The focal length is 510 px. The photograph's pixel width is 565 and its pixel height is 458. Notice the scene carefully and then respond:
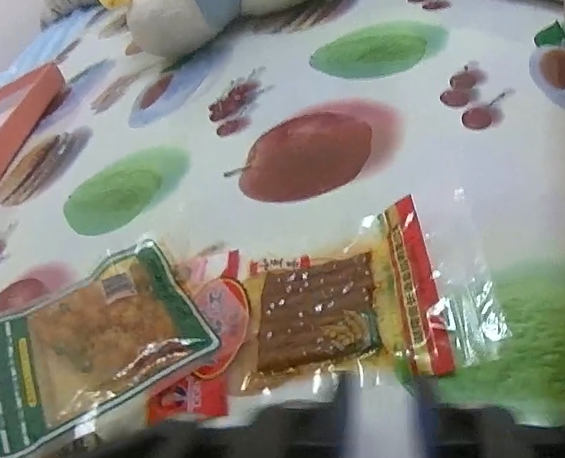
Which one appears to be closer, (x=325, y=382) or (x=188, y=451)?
(x=188, y=451)

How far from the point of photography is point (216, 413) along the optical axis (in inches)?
8.16

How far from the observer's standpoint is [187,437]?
0.270 ft

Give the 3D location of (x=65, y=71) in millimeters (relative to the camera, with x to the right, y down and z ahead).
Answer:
(-296, -209, 608)

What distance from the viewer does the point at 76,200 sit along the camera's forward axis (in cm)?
37.2

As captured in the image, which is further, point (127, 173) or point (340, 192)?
point (127, 173)

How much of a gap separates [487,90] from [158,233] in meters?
0.227

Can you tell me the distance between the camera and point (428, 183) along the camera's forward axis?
261mm

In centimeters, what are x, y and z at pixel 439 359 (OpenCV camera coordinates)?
(6.1, 5.1, 18.6)

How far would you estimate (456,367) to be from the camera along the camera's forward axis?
0.185m

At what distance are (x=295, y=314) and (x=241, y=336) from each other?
28 millimetres

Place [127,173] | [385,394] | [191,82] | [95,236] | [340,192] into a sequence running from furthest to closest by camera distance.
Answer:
1. [191,82]
2. [127,173]
3. [95,236]
4. [340,192]
5. [385,394]

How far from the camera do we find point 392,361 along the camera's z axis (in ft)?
0.641

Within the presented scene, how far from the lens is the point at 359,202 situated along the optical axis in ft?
0.879

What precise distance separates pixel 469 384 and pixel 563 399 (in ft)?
0.123

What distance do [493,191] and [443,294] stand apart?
2.72 inches

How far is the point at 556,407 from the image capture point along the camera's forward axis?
0.158 metres

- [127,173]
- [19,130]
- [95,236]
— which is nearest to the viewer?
[95,236]

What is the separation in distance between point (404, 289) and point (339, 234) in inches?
2.21

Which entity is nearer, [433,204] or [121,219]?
[433,204]

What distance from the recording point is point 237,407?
0.680 ft

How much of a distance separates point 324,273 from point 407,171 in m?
0.080

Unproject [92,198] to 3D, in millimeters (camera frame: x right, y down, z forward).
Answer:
(-145, -24, 363)
